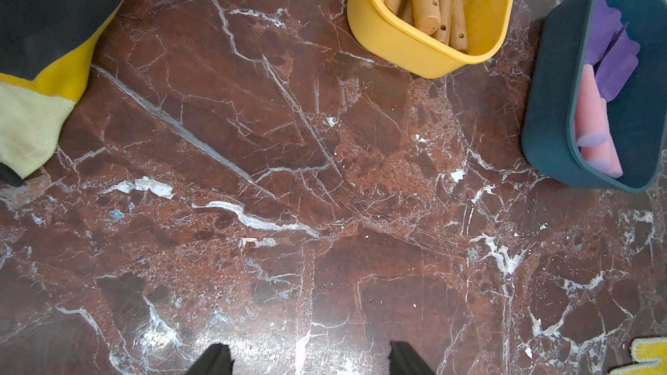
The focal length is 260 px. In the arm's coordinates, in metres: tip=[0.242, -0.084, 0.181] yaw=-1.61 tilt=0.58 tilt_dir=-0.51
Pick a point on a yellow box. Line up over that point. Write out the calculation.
Yellow box: pixel (402, 42)
Going straight down, the gripper lands at: (259, 270)
Gap right in the image ≈ 0.130 m
Gap up in the image ≈ 0.207 m
Image right, in the arm's axes = (cos(yaw), sin(yaw)) = (cos(-1.61), sin(-1.61)) = (-0.039, -0.999)
Image up, in the arm's axes = (-sin(yaw), cos(yaw)) = (0.999, -0.039)
Move = gap right * image right + gap up * image up = 0.130 * (-0.039, -0.999) + 0.207 * (0.999, -0.039) = (0.202, -0.138) m
New position = tip + move = (0.242, -0.084) + (0.202, -0.138) = (0.444, -0.222) m
Length of the move = sqrt(0.202^2 + (-0.138)^2) = 0.245 m
Lined up to begin with (within 0.02 m)? 0.245 >= 0.02, so no
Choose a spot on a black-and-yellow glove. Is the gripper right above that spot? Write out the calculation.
Black-and-yellow glove: pixel (7, 96)
Going straight down, the gripper lands at: (259, 270)
Gap right in the image ≈ -0.196 m
Gap up in the image ≈ 0.137 m
Image right, in the arm's axes = (cos(yaw), sin(yaw)) = (cos(-1.61), sin(-1.61)) = (-0.039, -0.999)
Image up, in the arm's axes = (-sin(yaw), cos(yaw)) = (0.999, -0.039)
Move = gap right * image right + gap up * image up = -0.196 * (-0.039, -0.999) + 0.137 * (0.999, -0.039) = (0.145, 0.190) m
New position = tip + move = (0.242, -0.084) + (0.145, 0.190) = (0.387, 0.106) m
Length of the move = sqrt(0.145^2 + 0.190^2) = 0.239 m
Lined up (within 0.02 m)? 0.239 >= 0.02, so no
